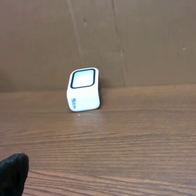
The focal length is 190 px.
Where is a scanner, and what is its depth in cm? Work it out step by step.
Position in the image: (84, 90)
Opposite edges: (67, 90), (99, 89)
Span in pixels = √((99 − 67)² + (90 − 89)²) = 32 px
Real span ≈ 9.3 cm
Depth = focal length × real span ÷ span in pixels = 190 × 9.3 ÷ 32 = 55.2 cm
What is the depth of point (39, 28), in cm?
63.9
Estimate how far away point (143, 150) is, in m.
0.360
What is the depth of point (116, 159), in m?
0.350
